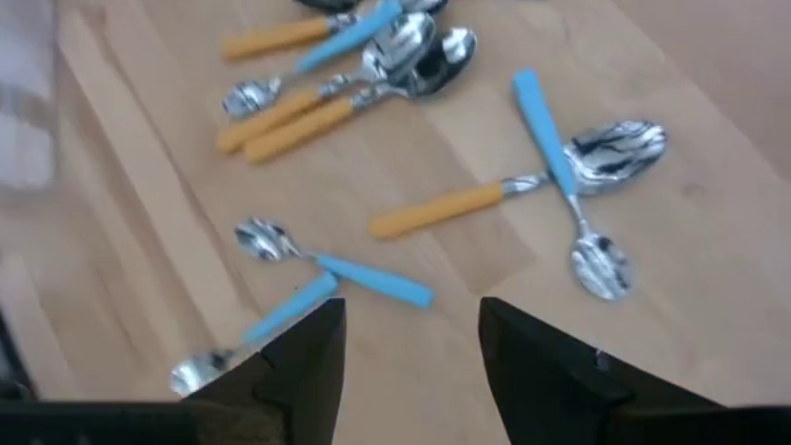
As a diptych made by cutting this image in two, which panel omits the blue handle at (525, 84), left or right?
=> left
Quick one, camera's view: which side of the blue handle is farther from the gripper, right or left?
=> right
